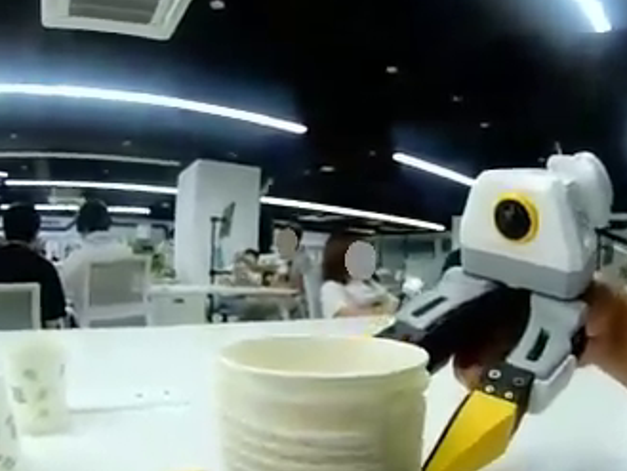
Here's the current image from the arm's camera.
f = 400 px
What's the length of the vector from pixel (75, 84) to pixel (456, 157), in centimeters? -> Roughly 449 cm
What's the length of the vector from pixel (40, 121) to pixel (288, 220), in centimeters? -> Roughly 360 cm
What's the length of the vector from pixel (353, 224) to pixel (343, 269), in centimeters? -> Roughly 359 cm
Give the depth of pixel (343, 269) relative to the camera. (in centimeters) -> Roughly 190 cm
